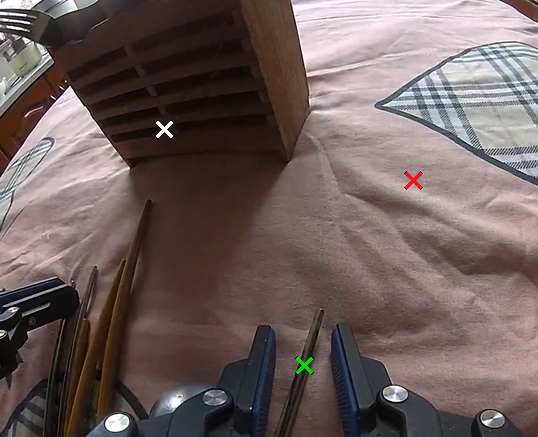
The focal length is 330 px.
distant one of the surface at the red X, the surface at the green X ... surface at the red X
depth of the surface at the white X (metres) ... 0.21
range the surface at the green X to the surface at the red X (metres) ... 0.11
